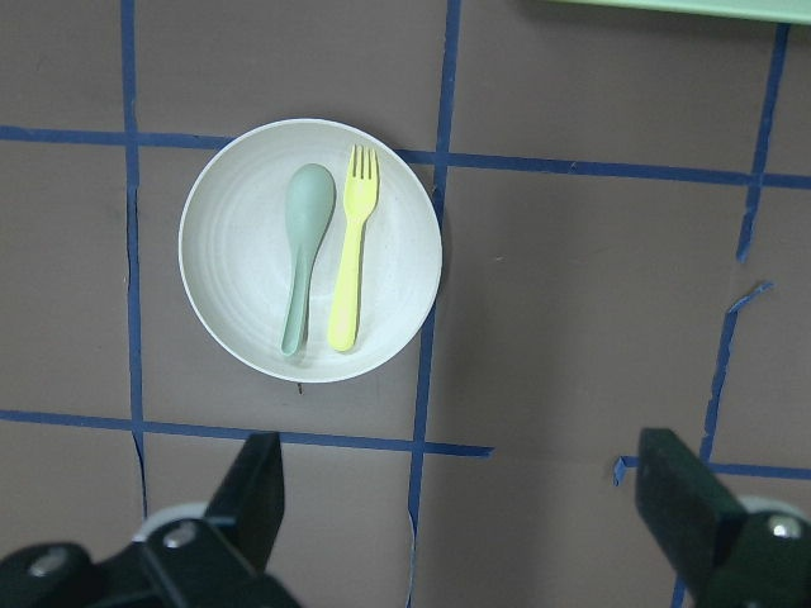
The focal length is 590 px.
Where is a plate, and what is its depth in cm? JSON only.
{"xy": [232, 240], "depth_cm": 45.6}
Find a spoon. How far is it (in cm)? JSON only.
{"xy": [311, 189], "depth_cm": 44.3}
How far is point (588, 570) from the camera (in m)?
0.51
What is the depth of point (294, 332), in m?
0.47
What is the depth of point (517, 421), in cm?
48.7
